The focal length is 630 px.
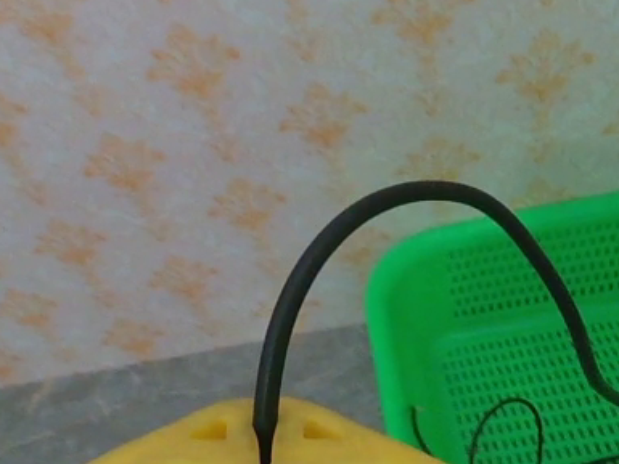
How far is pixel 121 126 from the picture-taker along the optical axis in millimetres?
405

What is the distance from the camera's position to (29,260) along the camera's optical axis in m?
0.490

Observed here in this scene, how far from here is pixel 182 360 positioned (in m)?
0.580

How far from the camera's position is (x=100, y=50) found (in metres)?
0.365

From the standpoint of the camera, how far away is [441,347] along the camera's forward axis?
0.528 meters

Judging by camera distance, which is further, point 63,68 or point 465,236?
point 465,236

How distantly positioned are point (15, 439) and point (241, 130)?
367 mm

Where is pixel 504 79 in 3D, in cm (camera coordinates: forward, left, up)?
(40.2, -12.4, 9.8)

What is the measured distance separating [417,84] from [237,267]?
209 mm

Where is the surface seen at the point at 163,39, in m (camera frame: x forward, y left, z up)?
(0.364, 0.087, 0.115)

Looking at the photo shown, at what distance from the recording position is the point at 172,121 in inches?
16.01

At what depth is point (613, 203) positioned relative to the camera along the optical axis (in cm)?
47.5

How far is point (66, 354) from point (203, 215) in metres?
0.220

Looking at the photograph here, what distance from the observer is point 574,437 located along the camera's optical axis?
46.0 cm

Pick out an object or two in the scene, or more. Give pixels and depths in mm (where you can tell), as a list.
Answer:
- green basket (394,345): 438 mm
- held black cable (394,193)

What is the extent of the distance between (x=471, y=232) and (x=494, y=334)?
0.098 metres

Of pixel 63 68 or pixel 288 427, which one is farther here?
pixel 63 68
